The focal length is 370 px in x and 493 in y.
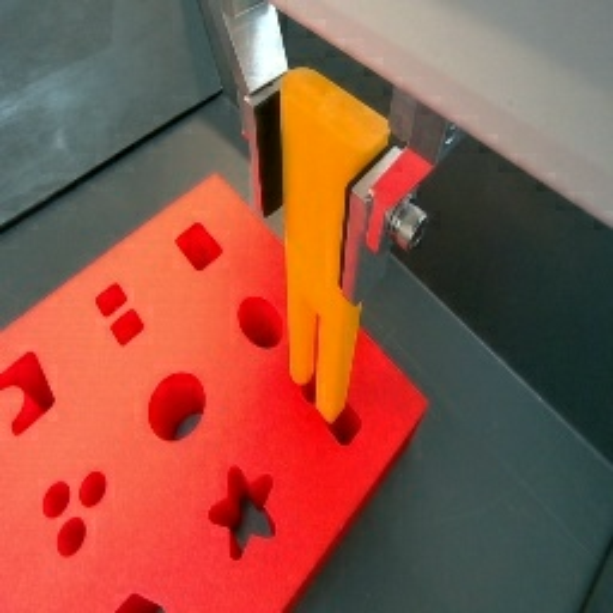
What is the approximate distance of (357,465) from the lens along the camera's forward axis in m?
0.22

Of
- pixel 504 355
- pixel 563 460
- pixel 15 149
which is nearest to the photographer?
pixel 563 460

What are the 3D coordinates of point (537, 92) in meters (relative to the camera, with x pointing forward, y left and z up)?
(0.061, -0.039, 0.026)

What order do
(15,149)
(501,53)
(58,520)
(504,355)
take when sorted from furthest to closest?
(15,149), (504,355), (58,520), (501,53)

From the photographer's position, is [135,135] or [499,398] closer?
[499,398]

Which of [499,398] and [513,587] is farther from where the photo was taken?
[499,398]

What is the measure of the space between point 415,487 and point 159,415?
180 millimetres

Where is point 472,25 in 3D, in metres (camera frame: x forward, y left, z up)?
(0.064, -0.030, 0.037)

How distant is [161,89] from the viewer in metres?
0.43

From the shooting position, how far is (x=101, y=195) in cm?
39.3

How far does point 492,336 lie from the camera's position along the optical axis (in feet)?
1.00

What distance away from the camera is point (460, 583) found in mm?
236

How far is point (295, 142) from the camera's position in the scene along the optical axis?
130 mm

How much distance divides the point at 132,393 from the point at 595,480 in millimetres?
321

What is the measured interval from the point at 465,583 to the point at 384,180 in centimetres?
22.1

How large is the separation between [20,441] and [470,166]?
32.9cm

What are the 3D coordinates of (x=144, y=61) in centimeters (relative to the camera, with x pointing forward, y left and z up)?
(42.4, 17.7, 21.1)

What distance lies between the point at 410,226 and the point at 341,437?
16.6 cm

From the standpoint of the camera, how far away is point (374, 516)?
25.4 centimetres

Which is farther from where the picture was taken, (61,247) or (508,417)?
(61,247)

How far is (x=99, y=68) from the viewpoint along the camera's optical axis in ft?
1.33

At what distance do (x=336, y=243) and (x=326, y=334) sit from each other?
1.91 inches

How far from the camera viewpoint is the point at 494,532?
0.814 ft
